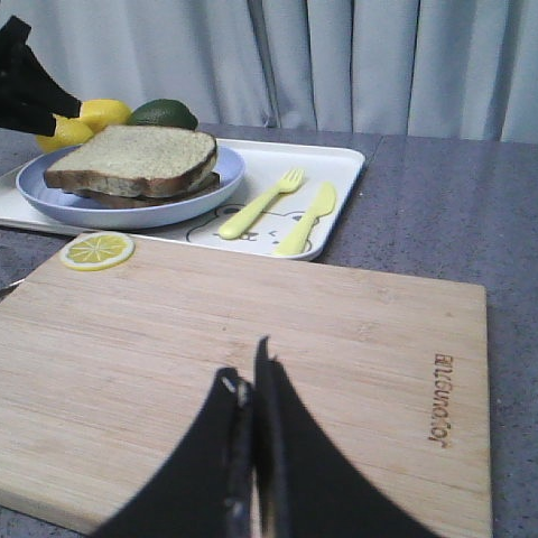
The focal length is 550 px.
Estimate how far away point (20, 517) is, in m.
0.263
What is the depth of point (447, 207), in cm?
52.9
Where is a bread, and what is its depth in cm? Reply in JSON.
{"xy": [148, 161], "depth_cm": 49.6}
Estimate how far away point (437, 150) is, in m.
0.660
